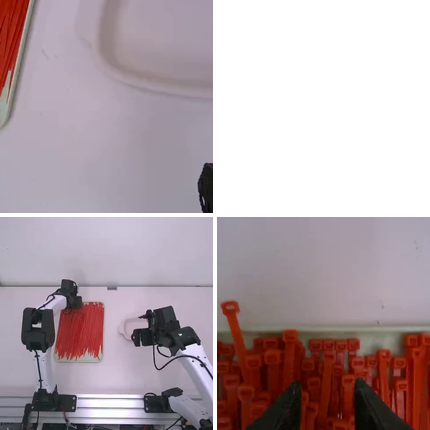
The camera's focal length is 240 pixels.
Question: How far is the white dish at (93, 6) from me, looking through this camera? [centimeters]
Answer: 26.9

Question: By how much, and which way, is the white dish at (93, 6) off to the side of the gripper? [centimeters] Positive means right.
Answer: 0.5

